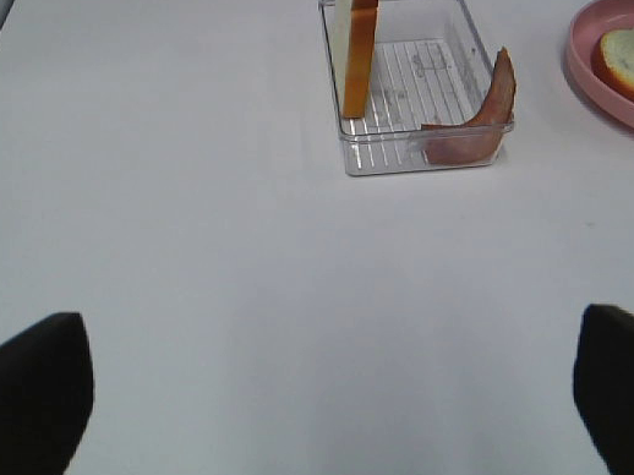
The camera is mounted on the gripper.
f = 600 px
deeper object, the spot at pixel (404, 45) vs the spot at pixel (277, 422) - The spot at pixel (404, 45).
farther object (the spot at pixel (58, 225) | the spot at pixel (428, 391)) - The spot at pixel (58, 225).
nearer the camera, the spot at pixel (320, 255) or the spot at pixel (548, 100) - The spot at pixel (320, 255).
the spot at pixel (119, 41) distance from lens - 23.5 inches.
